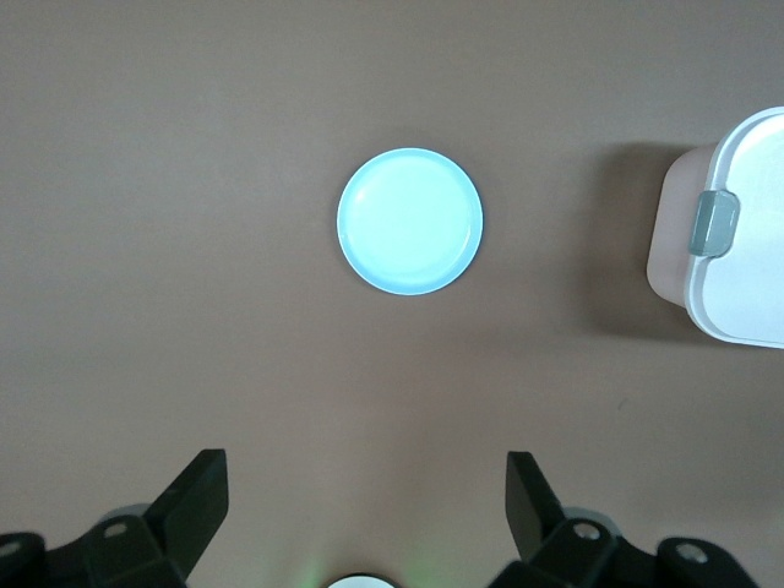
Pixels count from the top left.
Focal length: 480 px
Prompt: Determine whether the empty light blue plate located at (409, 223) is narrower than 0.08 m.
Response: Nope

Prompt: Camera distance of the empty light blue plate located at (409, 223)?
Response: Roughly 0.613 m

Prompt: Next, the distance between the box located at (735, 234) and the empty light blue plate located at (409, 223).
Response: Roughly 0.353 m

